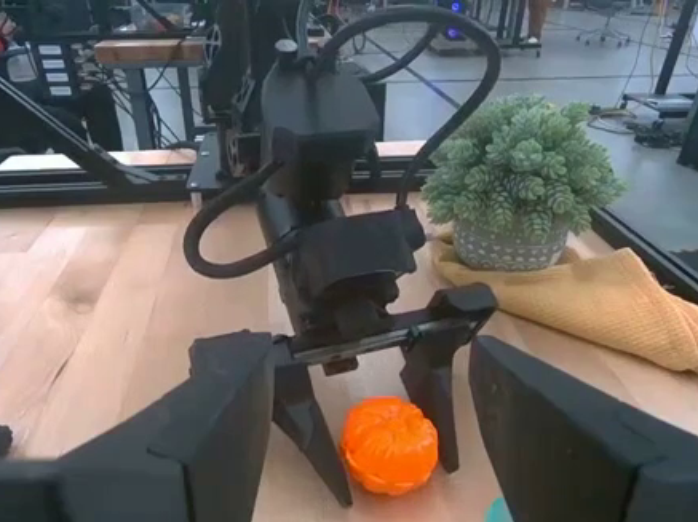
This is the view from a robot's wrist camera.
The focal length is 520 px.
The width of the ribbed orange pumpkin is 2.0 inches.
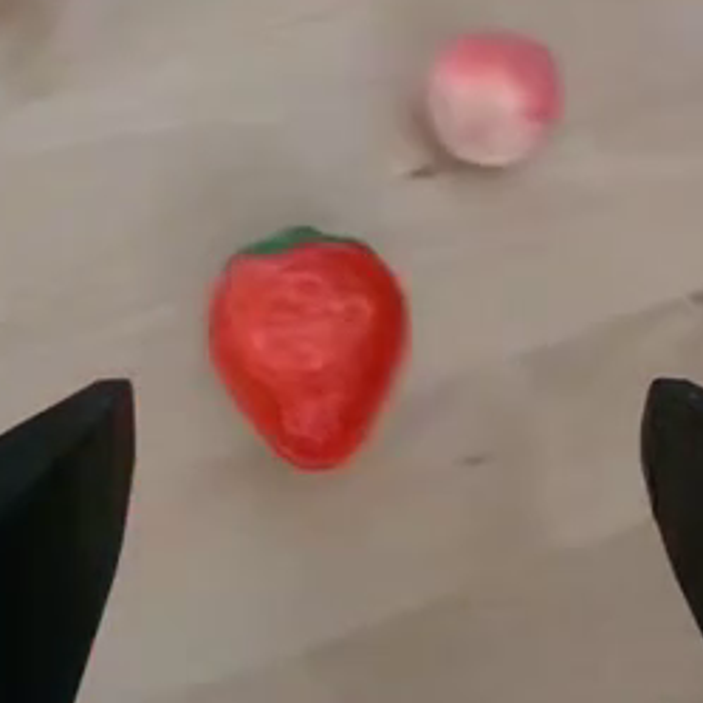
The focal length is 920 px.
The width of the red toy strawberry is 1.5 inches.
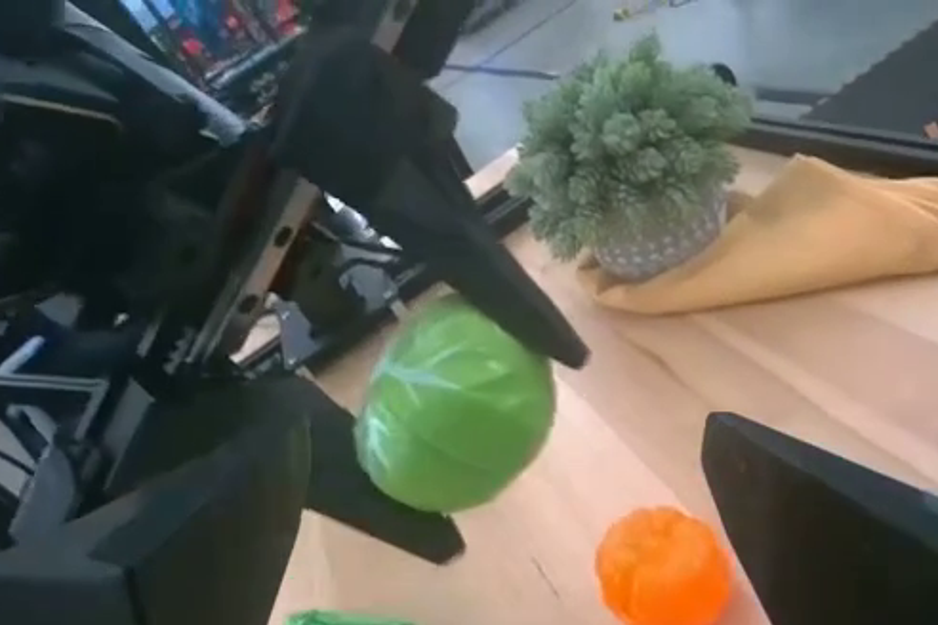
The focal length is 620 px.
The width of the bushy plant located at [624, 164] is 5.3 inches.
